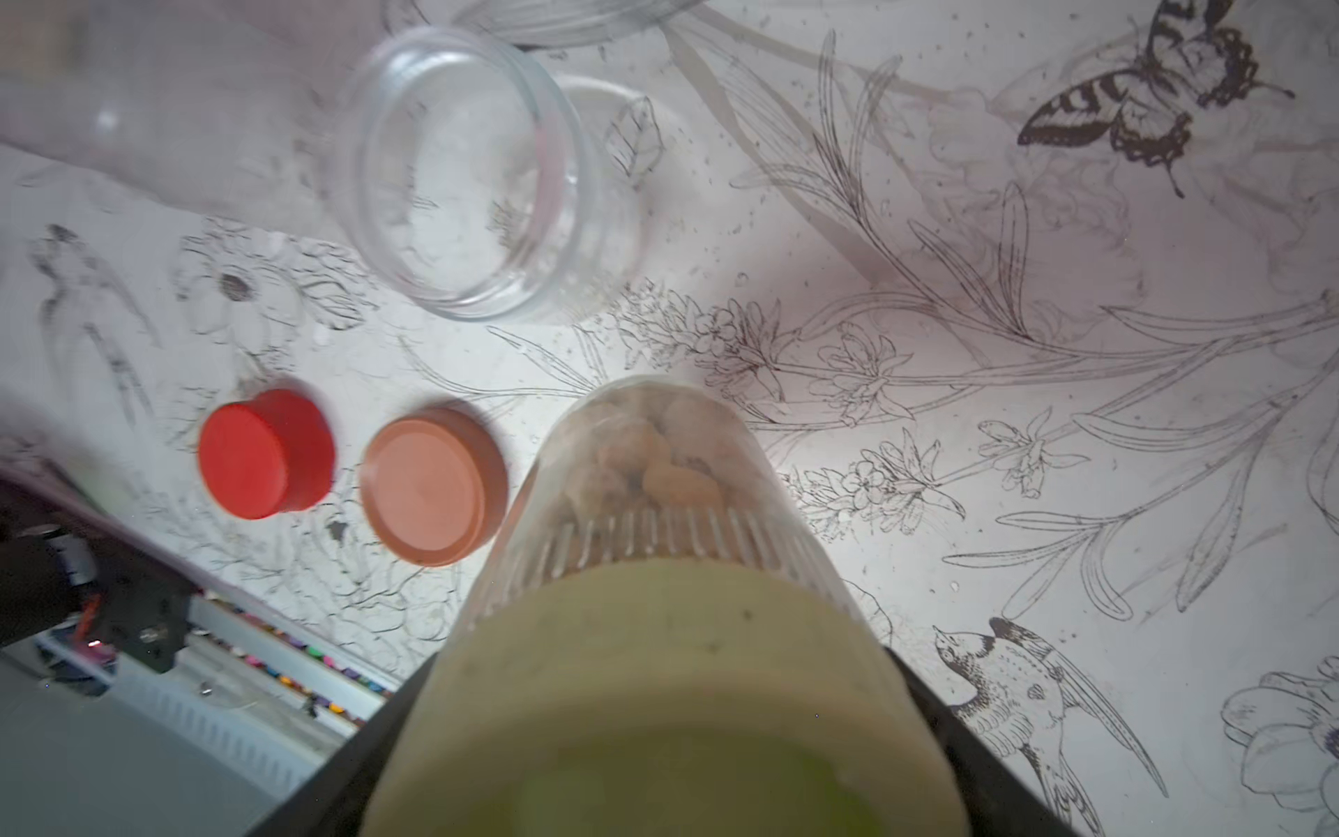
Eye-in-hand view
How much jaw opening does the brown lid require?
To grasp the brown lid, the gripper must open about 85 millimetres.

